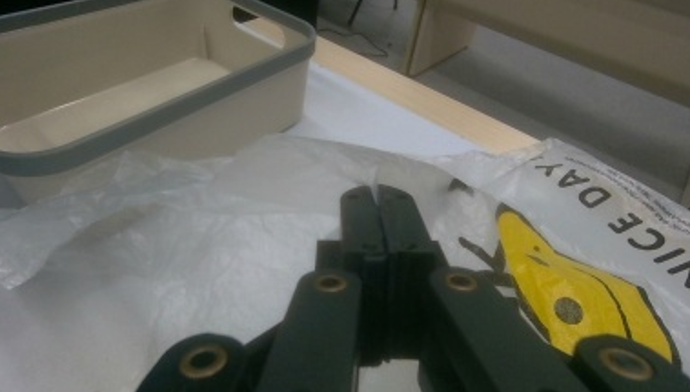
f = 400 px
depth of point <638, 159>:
1.68 metres
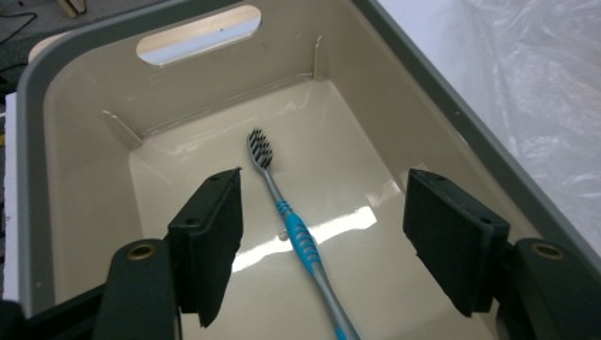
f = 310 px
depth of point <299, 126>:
0.24 metres
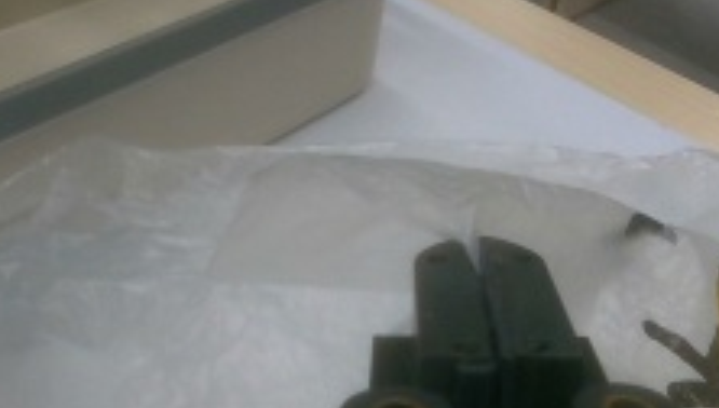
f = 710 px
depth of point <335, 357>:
0.27 metres
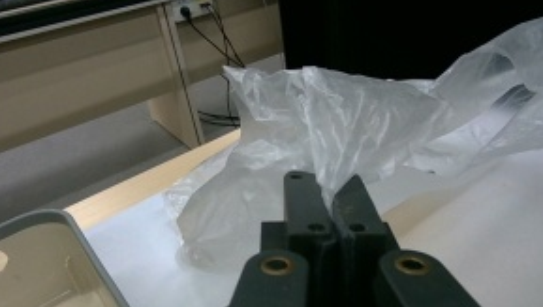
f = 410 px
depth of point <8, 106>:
1.45 metres
